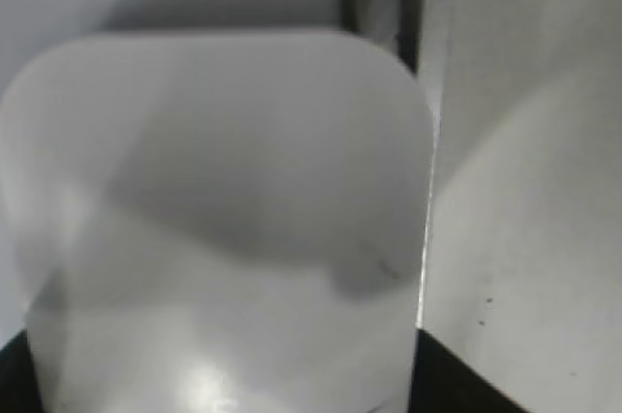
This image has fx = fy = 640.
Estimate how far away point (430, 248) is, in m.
0.139
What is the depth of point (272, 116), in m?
0.087
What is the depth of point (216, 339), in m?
0.099
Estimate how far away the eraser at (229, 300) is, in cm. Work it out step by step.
True size ≈ 5.7 cm
Edges: (37, 300), (417, 300)
Size in the image = 417 - 37 = 380 px
Depth = focal length × true size / size in the image = 640 × 5.7 / 380 = 9.6 cm
